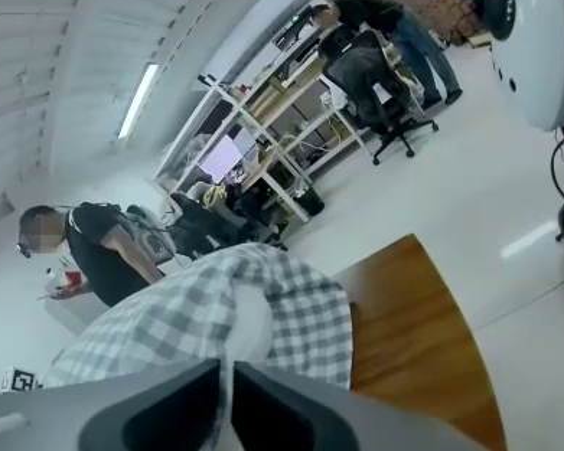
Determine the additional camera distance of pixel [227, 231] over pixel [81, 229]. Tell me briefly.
Close to 1151 millimetres.

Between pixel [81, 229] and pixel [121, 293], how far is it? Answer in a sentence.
My estimate is 381 millimetres.

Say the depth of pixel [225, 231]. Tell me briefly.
Roughly 1926 millimetres.

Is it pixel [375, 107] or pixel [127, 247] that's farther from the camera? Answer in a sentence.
Pixel [375, 107] is more distant.

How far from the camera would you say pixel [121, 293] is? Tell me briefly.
Around 855 millimetres.

